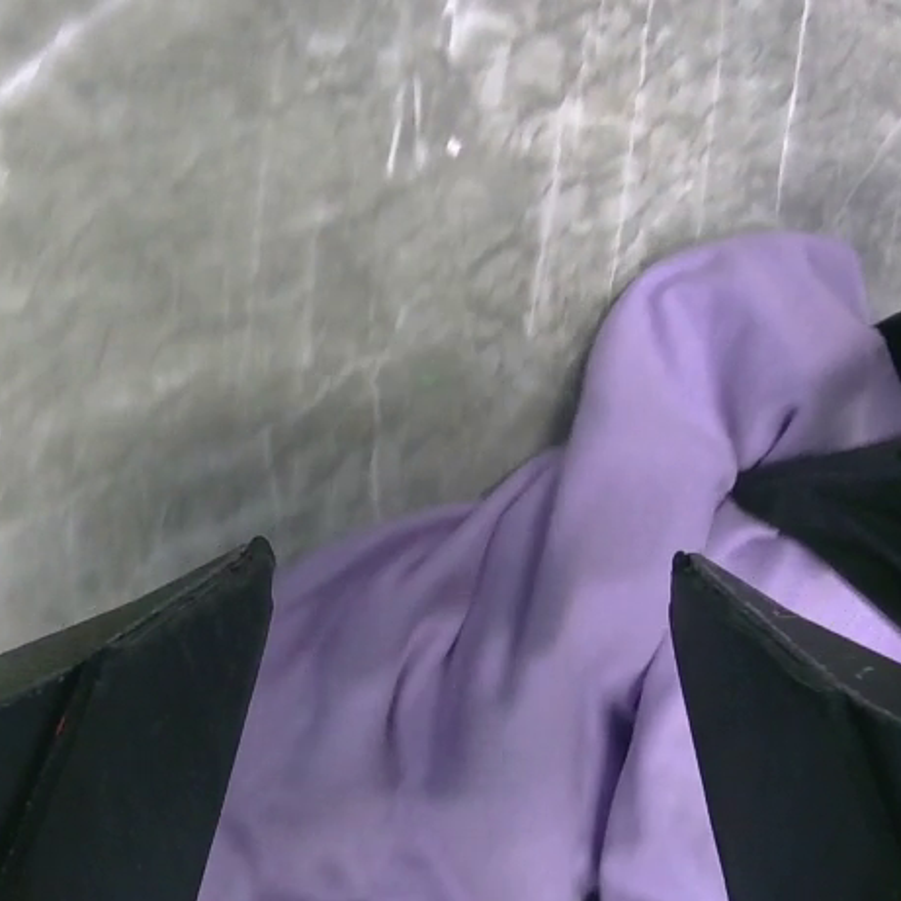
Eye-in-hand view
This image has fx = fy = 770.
What is the depth value of the cloth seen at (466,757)?
=> Approx. 21.4 centimeters.
In the left-right direction, how far is the cloth from the fingers?
=> Left: 0.3 centimeters.
